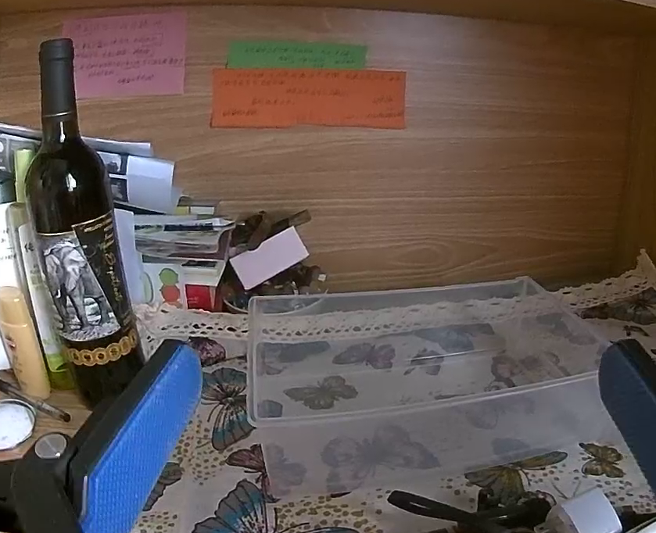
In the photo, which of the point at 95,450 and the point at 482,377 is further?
the point at 482,377

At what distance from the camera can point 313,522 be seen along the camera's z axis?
0.867 feet

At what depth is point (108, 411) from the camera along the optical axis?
89mm

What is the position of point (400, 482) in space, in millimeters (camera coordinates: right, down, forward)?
(43, 144, 292)

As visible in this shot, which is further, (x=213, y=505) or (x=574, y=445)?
(x=574, y=445)

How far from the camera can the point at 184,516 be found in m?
0.260

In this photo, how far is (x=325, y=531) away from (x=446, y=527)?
0.072 m

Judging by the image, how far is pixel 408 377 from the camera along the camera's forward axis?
40.9cm

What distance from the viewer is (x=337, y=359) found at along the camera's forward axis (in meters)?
0.436

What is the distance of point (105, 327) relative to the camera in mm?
337

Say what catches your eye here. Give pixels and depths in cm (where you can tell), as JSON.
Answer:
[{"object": "dark wine bottle", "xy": [80, 250], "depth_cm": 31.0}, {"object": "wooden back panel", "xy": [440, 187], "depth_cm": 52.8}, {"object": "clear plastic bin", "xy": [425, 366]}]

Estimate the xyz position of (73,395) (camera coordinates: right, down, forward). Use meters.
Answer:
(-0.232, 0.120, 0.380)

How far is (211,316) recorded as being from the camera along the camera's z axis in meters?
0.426

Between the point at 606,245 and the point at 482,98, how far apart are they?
0.284 meters

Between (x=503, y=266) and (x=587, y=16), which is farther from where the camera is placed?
(x=503, y=266)

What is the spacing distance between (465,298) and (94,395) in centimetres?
33.3

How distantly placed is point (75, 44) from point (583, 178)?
62.4 cm

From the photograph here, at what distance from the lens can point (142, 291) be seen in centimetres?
39.8
